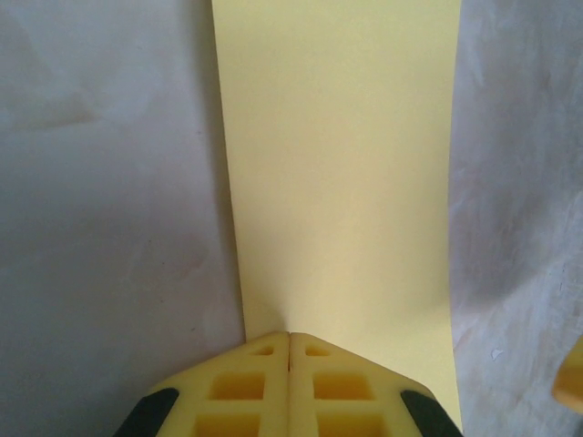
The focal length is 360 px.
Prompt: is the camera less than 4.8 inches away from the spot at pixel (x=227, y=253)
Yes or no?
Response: Yes.

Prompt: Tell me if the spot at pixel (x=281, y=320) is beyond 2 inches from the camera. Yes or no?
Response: Yes.

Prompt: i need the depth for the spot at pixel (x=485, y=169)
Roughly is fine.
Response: Approx. 6 inches.

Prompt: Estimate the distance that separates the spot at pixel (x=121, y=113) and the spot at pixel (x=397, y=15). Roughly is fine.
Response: Approx. 4 inches.

